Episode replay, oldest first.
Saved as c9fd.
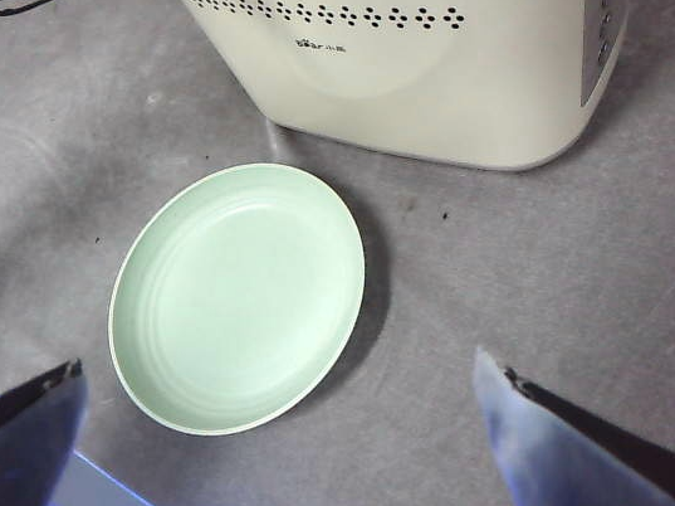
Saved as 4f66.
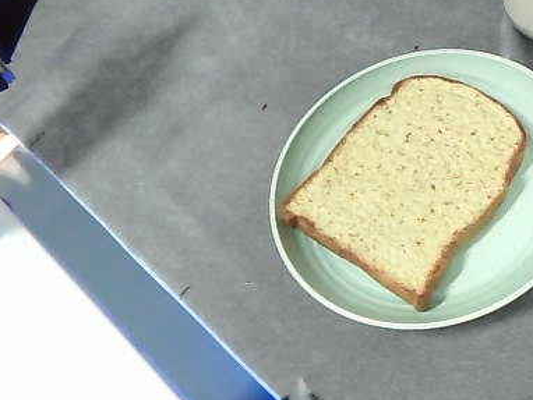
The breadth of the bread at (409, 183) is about 11.3cm.
